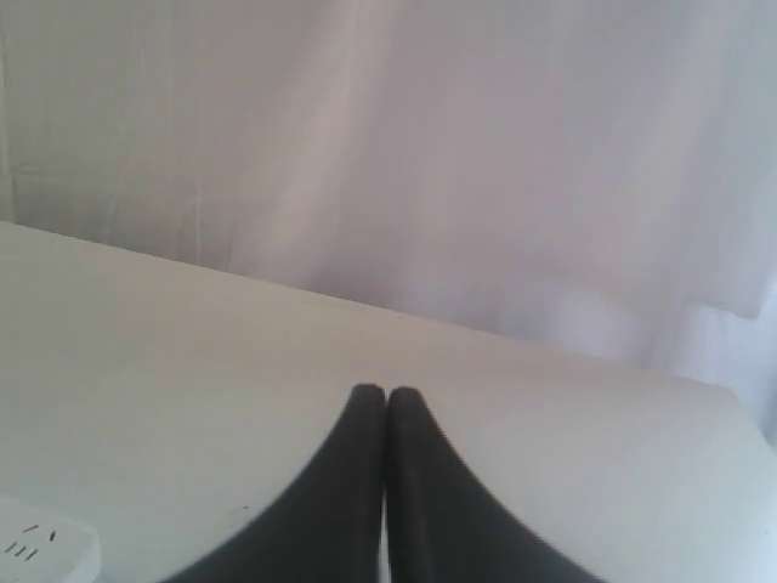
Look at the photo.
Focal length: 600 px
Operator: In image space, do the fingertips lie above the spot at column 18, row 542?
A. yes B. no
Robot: A.
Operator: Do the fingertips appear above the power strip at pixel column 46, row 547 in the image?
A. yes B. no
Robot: A.
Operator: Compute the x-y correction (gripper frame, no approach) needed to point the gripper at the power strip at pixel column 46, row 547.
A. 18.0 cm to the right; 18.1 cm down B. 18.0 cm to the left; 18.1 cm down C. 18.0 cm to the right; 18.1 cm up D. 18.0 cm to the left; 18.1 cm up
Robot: B.
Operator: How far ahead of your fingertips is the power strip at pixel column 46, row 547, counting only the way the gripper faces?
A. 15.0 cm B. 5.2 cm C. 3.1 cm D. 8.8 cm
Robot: A.
